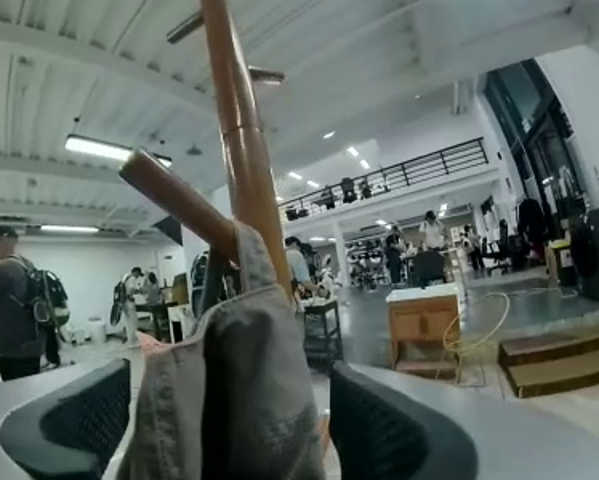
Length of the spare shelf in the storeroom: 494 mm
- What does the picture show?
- A grey cloth item hangs from a wooden peg on a pole between two dark gripper fingers, with people working in a large white-walled workshop behind it.
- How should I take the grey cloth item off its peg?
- Grip it near its strap and lift it up until the strap clears the end of the angled peg.
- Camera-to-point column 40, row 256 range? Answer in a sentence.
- Point column 40, row 256 appears at a camera distance of 3.08 m.
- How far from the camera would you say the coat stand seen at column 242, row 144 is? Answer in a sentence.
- The coat stand seen at column 242, row 144 is at a depth of 0.16 m.
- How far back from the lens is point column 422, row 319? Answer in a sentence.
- Looking through the camera, point column 422, row 319 is about 2.20 m away.
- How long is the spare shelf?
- 494 mm
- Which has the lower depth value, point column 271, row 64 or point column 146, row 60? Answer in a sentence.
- Checking point column 271, row 64 against point column 146, row 60, the one with less depth is point column 146, row 60.
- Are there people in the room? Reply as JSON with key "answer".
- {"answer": "yes"}
